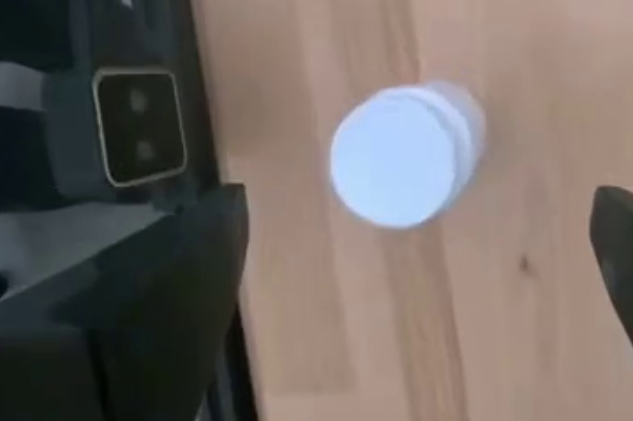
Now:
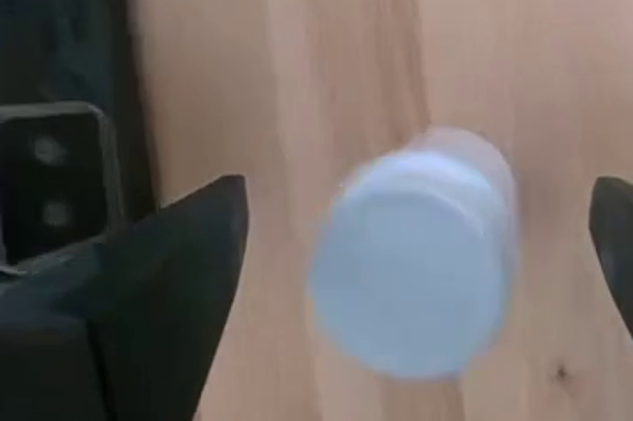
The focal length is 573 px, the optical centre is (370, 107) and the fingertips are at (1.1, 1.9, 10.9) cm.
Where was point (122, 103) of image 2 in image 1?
[187, 73]
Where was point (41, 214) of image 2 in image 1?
[136, 150]
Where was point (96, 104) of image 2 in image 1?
[169, 69]
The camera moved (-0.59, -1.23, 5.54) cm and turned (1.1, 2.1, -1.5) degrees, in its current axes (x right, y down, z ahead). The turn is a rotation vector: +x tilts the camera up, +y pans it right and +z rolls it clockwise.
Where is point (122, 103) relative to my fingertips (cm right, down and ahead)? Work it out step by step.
Same point in image 1: (187, 73)
Lens distortion: small
With the camera's turn undone = (187, 73) rotated by (-1.1, -2.1, 1.5) degrees = (165, 79)
Parallax in x = 165 − 122 = 43 px
Pixels from centre = 165 − 370 = -205 px
Depth = (focal length × move right − pixels from centre × move ahead) / parallax = (573 × (-0.59) − (-205) × 5.54) / 43 = (-338.07 − (-1135.7)) / 43 = 797.63 / 43 = 18.5 cm
Right of the camera = (x − centre x) × depth / focal length = (122 − 370) × 18.5 / 573 = -8.0 cm
Down from the camera = (y − centre y) × depth / focal length = (103 − 107) × 18.5 / 573 = -0.1 cm
From the fingertips = (right, down, depth) − fingertips = (-8.0, -0.1, 18.5) − (1.1, 1.9, 10.9) = (-9.1, -2.0, 7.6) cm
Between the fingers? no
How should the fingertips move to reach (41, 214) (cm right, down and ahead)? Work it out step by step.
Same point in image 1: (136, 150)
Lens distortion: small
With the camera's turn undone = (136, 150) rotated by (-1.1, -2.1, 1.5) degrees = (110, 155)
Parallax in x = 110 − 41 = 69 px
Pixels from centre = 110 − 370 = -260 px
Depth = (focal length × move right − pixels from centre × move ahead) / parallax = (573 × (-0.59) − (-260) × 5.54) / 69 = (-338.07 − (-1440.4)) / 69 = 1102.33 / 69 = 16.0 cm
Right of the camera = (x − centre x) × depth / focal length = (41 − 370) × 16.0 / 573 = -9.2 cm
Down from the camera = (y − centre y) × depth / focal length = (214 − 107) × 16.0 / 573 = 3.0 cm
From the fingertips = (right, down, depth) − fingertips = (-9.2, 3.0, 16.0) − (1.1, 1.9, 10.9) = (-10.3, 1.1, 5.1) cm
Between the fingers? no
